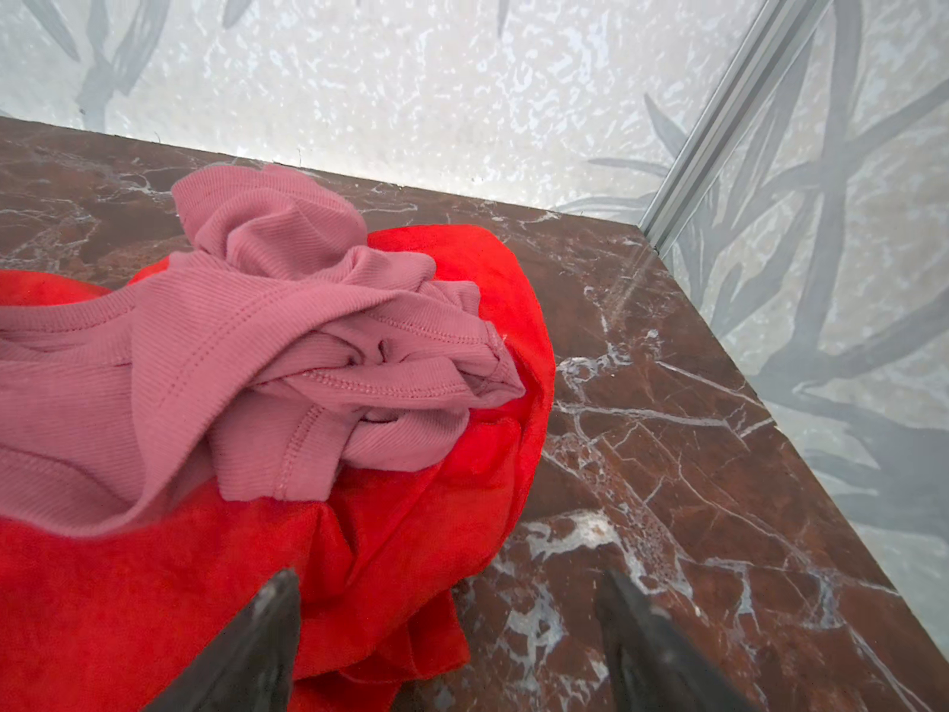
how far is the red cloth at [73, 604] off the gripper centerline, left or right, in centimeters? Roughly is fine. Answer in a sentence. I need to move sideways to line up with the red cloth at [73, 604], and the move is 9 cm left.
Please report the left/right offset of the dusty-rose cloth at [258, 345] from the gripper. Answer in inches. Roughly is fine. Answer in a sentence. Lining my fingers up with the dusty-rose cloth at [258, 345] takes a sideways move of 2 in left.
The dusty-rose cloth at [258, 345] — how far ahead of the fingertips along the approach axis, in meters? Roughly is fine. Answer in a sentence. Projected onto the approach axis, the distance from the fingertips to the dusty-rose cloth at [258, 345] comes to 0.06 m.
